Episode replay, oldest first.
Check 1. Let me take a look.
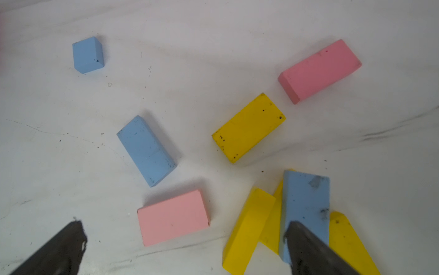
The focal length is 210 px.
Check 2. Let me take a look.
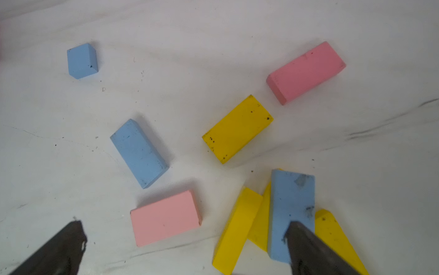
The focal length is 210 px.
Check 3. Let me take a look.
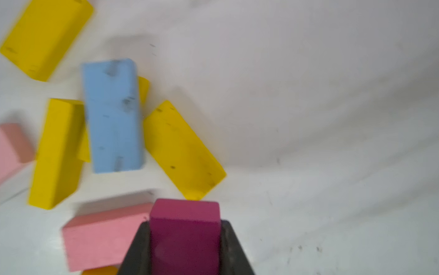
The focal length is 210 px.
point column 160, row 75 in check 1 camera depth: 216 millimetres.
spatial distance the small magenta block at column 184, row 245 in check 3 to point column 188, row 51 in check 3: 113 millimetres.
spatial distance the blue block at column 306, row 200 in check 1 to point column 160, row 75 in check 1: 170 millimetres.
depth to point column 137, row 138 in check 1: 192 millimetres.
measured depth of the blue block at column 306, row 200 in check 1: 171 millimetres.
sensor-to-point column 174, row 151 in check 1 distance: 205 millimetres.
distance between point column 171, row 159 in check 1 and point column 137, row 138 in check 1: 38 millimetres.
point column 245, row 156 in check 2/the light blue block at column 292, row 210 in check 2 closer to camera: The light blue block at column 292, row 210 in check 2.
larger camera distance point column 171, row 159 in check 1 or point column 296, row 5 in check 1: Point column 296, row 5 in check 1.
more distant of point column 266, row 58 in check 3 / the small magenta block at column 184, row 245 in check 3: Point column 266, row 58 in check 3.
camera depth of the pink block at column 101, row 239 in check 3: 133 millimetres.
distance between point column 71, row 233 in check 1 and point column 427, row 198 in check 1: 254 millimetres.
